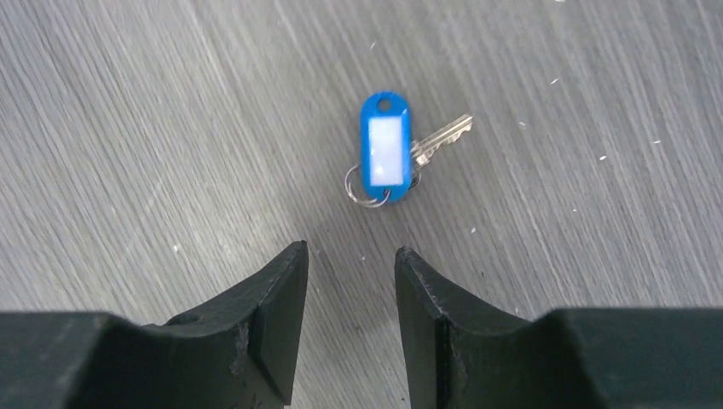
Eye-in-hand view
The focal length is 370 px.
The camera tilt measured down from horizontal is 85°.
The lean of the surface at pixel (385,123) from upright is 86°.
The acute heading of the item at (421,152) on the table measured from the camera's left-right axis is 38°.
